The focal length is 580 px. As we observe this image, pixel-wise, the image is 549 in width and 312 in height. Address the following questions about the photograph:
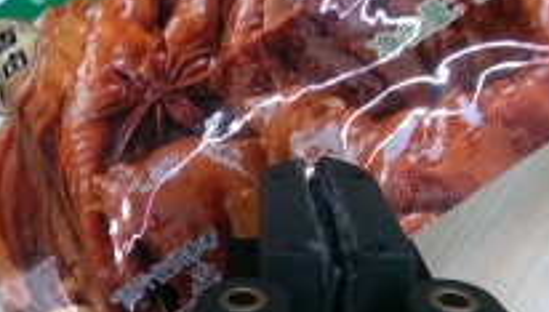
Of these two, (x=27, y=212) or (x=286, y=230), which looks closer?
(x=286, y=230)

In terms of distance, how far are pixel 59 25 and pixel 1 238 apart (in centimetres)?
5.5

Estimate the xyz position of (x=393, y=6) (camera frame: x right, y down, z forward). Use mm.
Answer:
(26, -33, 130)

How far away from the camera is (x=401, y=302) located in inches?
2.83

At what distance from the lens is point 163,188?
12.5cm

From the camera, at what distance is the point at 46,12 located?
149mm

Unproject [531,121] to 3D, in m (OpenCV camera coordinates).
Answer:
(0.053, -0.007, 0.120)

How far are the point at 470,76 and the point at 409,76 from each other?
13 millimetres

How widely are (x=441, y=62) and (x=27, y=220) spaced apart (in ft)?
0.33

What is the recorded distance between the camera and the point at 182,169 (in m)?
0.12

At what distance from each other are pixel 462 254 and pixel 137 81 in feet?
0.28

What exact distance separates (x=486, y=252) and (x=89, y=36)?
0.11 metres

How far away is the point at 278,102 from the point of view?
0.415 feet

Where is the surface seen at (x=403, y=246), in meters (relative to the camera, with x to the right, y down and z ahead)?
(0.017, 0.012, 0.076)

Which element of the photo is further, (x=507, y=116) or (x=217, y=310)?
(x=507, y=116)

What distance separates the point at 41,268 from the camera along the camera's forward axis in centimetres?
12.9

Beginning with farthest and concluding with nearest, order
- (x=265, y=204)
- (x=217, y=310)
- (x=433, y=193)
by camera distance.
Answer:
(x=433, y=193) > (x=265, y=204) > (x=217, y=310)

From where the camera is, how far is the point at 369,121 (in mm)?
124

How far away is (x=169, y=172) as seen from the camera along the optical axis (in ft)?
0.41

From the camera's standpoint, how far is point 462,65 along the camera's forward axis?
12.5 centimetres

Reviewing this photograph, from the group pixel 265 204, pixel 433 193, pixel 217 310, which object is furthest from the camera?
pixel 433 193

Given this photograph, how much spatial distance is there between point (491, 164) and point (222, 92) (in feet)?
0.20
